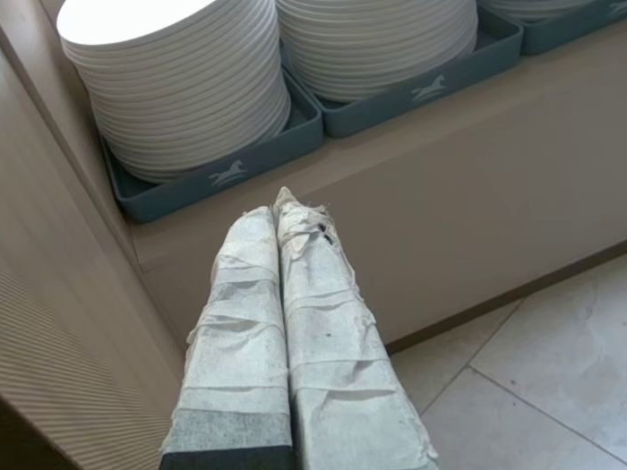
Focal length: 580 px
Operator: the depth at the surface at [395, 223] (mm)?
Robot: Roughly 771 millimetres.
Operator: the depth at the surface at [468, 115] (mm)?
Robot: Roughly 720 millimetres.
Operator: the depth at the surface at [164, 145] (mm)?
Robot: Roughly 658 millimetres.
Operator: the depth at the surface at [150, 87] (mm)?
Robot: Roughly 605 millimetres.
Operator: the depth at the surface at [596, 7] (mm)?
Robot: Roughly 761 millimetres.
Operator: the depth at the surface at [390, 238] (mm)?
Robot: Roughly 785 millimetres.
